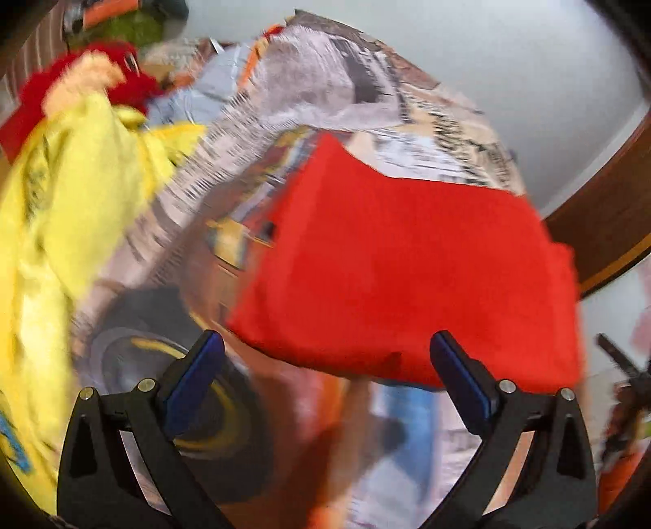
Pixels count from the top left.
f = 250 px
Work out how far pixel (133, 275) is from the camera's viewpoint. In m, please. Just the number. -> 0.139
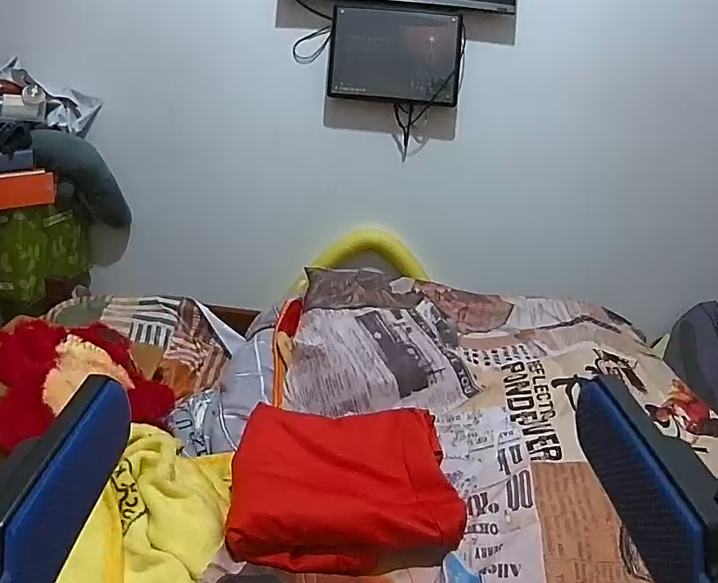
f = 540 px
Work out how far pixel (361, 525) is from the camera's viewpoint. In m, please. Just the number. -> 0.487
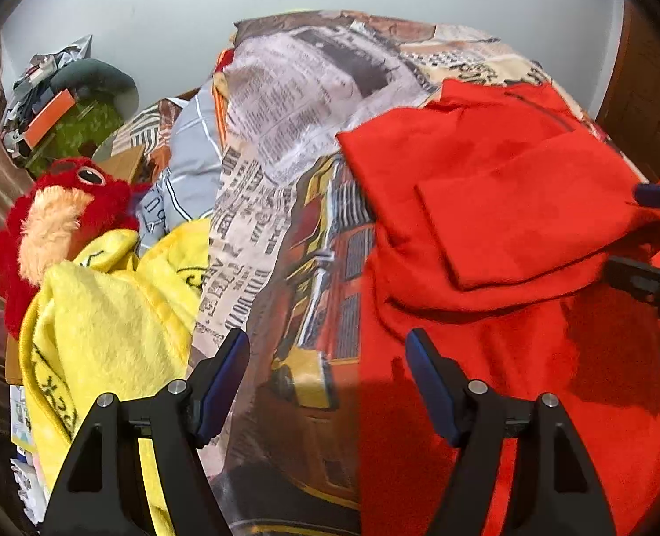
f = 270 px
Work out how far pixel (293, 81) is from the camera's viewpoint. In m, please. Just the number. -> 0.268
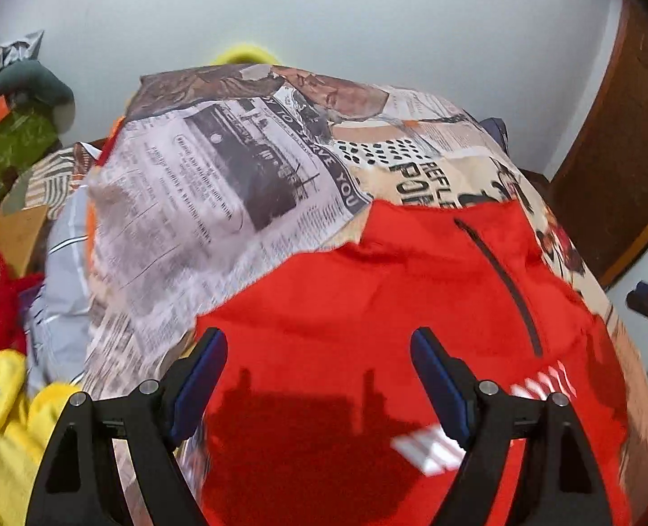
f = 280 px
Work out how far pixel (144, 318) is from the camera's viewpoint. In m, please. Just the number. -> 0.231
